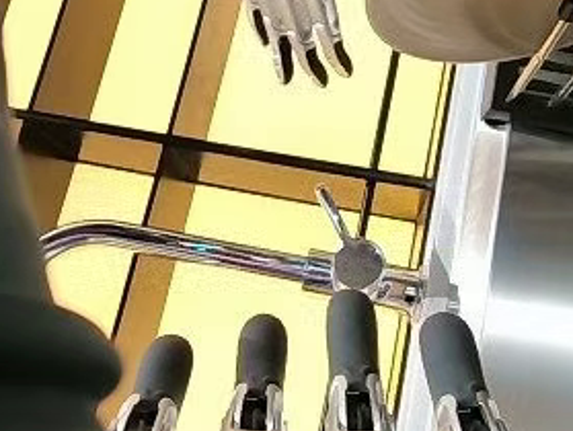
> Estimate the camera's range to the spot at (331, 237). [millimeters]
Relative to the camera, the spot at (331, 237) sits at a depth of 647 millimeters.
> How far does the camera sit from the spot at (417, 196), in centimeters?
The estimated depth of the spot at (417, 196) from the camera is 63.3 centimeters.
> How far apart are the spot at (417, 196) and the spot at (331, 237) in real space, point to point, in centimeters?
Going straight from the spot at (417, 196) to the spot at (331, 237) covers 9.4 centimeters.
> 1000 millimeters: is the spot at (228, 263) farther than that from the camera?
No.
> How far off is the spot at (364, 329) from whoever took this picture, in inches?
The depth of the spot at (364, 329) is 5.6 inches.
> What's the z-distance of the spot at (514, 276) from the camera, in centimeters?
The distance from the camera to the spot at (514, 276) is 46.0 centimeters.
